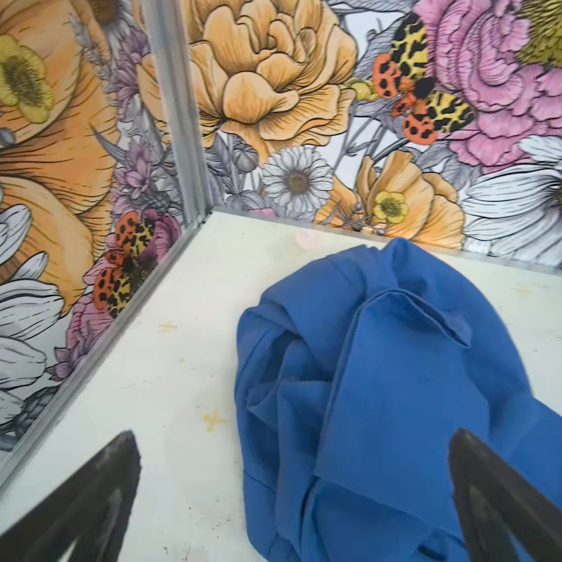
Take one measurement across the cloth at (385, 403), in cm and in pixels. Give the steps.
True span ~ 25.8 cm
Opposite edges: (237, 417), (530, 391)
Span in pixels = sqrt((530 - 237)**2 + (417 - 391)**2) = 294 px
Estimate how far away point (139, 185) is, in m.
0.460
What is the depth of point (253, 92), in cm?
48.3
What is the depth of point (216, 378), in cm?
35.7
